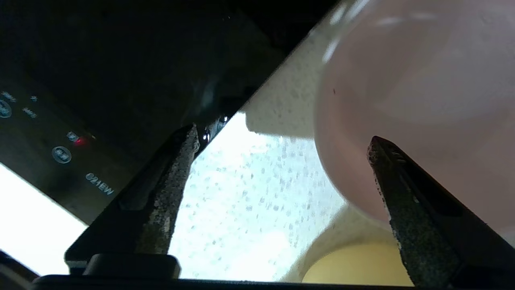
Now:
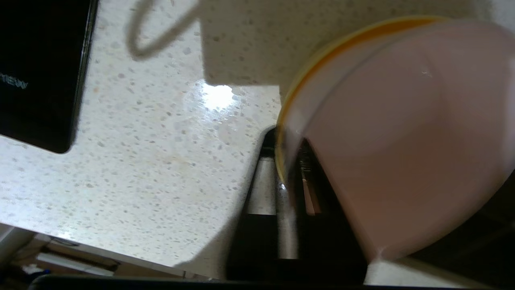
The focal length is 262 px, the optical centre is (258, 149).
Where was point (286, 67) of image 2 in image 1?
[327, 244]
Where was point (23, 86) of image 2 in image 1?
[109, 191]
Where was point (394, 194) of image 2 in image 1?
out of view
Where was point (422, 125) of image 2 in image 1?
out of view
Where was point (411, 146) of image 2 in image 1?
out of view
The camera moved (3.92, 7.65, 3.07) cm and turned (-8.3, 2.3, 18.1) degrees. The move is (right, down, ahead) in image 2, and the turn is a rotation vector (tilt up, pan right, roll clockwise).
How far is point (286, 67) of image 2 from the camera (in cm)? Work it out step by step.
In image 1: (327, 244)
Lens distortion: small
With the camera's turn undone = (327, 244) rotated by (8.3, -2.3, -18.1) degrees = (333, 180)
Disparity in y = 180 - 67 = 113 px
Pixels from centre = 180 - 149 = 31 px
Depth = (focal length × move down - pixels from centre × move ahead) / disparity = (262 × 7.65 - 31 × 3.07) / 113 = (2004.3 - 95.17) / 113 = 1909.13 / 113 = 16.9 cm
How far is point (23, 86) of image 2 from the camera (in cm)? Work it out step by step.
In image 1: (109, 191)
Lens distortion: small
With the camera's turn undone = (109, 191) rotated by (8.3, -2.3, -18.1) degrees = (114, 199)
Disparity in y = 199 - 86 = 113 px
Pixels from centre = 199 - 149 = 50 px
Depth = (focal length × move down - pixels from centre × move ahead) / disparity = (262 × 7.65 - 50 × 3.07) / 113 = (2004.3 - 153.5) / 113 = 1850.8 / 113 = 16.4 cm
